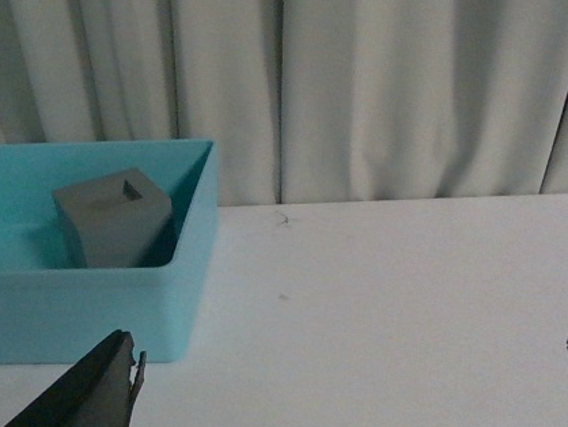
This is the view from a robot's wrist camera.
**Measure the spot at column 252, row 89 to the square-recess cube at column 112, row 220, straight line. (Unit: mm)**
206

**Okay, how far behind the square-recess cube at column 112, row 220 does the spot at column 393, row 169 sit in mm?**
169

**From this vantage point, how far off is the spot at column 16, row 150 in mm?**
582

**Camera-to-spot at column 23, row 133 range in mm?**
610

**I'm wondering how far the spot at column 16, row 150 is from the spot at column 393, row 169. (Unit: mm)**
424

